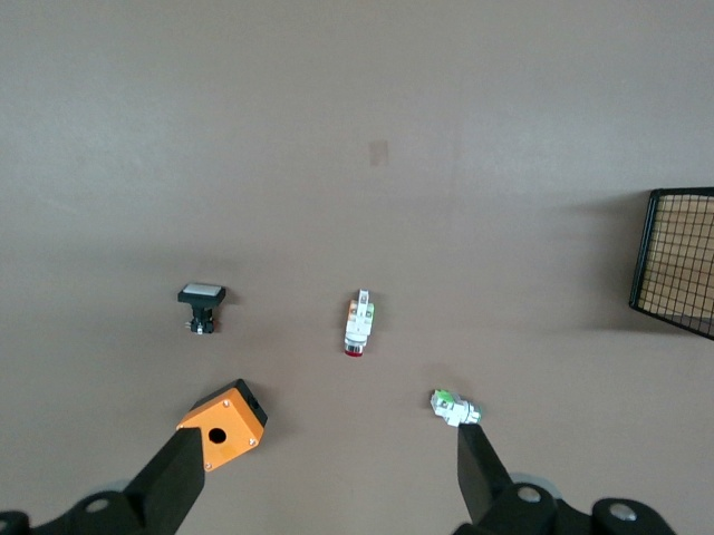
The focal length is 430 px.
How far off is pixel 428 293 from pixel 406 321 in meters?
0.05

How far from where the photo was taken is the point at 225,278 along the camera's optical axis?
557 millimetres

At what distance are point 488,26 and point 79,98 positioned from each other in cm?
49.5

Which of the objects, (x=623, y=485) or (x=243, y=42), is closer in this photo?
(x=243, y=42)

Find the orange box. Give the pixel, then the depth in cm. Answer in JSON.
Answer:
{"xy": [222, 422], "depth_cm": 52.1}

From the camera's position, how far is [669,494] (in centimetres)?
62.4

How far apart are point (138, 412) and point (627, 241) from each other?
0.69 metres

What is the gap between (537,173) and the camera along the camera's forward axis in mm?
540

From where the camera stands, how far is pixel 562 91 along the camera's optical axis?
1.718ft

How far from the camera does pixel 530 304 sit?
1.873 ft

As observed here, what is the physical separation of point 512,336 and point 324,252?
10.82 inches

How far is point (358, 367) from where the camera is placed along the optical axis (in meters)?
0.58

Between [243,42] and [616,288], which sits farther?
[616,288]

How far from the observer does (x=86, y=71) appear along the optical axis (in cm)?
50.8

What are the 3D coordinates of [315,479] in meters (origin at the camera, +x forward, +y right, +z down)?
(0.611, -0.064, 0.295)

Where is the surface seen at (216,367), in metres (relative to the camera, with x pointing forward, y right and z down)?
(0.578, -0.192, 0.127)

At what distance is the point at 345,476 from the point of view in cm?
61.1

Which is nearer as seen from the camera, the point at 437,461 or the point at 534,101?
the point at 534,101
